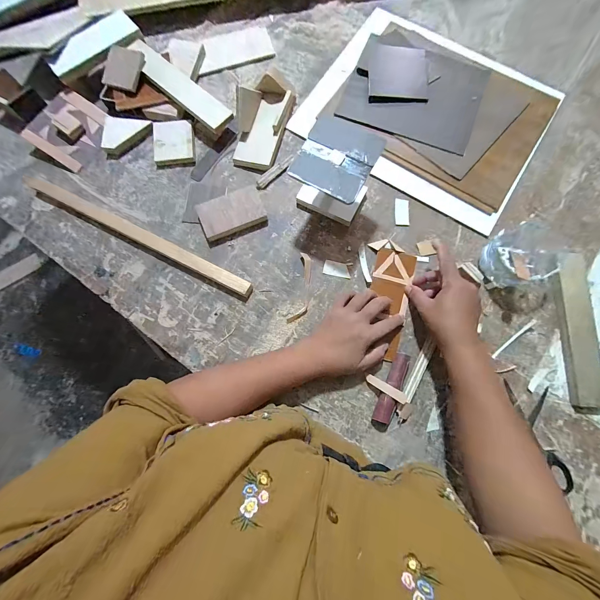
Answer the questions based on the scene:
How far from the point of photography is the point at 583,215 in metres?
0.459

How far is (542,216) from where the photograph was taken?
17.91 inches

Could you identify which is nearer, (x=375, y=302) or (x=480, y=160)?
(x=375, y=302)

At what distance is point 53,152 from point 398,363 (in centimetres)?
67.4

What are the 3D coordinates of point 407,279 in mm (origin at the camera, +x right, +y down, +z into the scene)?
(171, -32, 432)

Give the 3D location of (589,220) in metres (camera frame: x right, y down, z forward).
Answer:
(0.486, -0.133, 0.456)

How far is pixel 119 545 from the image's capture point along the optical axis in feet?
0.479

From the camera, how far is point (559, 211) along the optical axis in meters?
0.461

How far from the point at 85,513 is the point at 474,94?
74.5 cm

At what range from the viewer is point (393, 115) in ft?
1.587

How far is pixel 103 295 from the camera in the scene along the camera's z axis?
435 mm

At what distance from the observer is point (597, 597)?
19.9cm

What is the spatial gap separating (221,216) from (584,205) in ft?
2.016

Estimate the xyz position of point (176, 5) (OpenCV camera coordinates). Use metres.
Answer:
(-0.241, -0.574, 0.530)

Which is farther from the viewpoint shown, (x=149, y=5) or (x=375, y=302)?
(x=149, y=5)

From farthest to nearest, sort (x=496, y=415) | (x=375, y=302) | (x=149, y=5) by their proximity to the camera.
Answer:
(x=149, y=5) > (x=375, y=302) > (x=496, y=415)

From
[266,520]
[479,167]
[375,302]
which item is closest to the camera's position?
[266,520]

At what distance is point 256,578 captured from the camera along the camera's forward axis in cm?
14.3

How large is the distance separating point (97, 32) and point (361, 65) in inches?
18.48

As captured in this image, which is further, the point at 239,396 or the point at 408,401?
the point at 408,401

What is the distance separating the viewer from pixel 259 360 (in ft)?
1.201

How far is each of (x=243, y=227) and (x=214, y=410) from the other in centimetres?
27.5

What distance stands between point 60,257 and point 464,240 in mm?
673
